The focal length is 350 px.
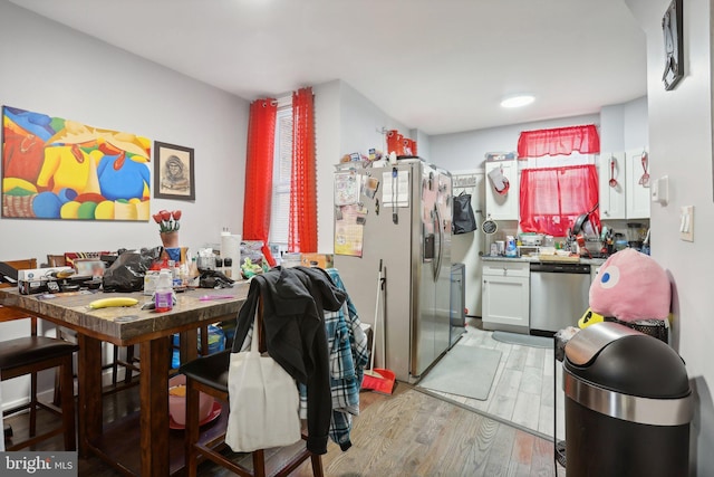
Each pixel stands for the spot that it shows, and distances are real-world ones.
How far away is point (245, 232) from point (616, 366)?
3.48 meters

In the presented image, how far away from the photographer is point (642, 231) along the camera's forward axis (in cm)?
398

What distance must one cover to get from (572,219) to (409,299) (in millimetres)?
2800

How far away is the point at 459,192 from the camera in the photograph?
16.1 feet

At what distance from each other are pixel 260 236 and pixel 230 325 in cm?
112

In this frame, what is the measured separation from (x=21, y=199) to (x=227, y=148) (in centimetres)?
177

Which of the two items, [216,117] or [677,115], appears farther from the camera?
[216,117]

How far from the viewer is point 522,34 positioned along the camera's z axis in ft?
8.61

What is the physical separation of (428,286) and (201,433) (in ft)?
6.35

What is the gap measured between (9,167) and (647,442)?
3.48m

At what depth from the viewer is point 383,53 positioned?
2.90m

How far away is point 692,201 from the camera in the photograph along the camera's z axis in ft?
3.85

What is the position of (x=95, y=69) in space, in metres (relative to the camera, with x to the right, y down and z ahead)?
(-1.99, -1.28, 2.67)

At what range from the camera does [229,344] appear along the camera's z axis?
9.64ft

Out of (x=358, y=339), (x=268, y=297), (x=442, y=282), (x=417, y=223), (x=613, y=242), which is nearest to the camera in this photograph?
(x=268, y=297)

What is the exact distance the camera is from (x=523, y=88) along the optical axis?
11.8 feet

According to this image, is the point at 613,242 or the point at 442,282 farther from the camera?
the point at 613,242

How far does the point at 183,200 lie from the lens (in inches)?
130

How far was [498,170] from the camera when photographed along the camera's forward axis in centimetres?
457

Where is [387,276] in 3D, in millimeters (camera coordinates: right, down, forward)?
(252, 312, 2883)

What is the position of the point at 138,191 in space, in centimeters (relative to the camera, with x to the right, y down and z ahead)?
(-182, -39, 293)

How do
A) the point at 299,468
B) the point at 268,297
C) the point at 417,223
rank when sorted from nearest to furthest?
the point at 268,297 → the point at 299,468 → the point at 417,223

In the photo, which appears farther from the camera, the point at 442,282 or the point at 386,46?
the point at 442,282
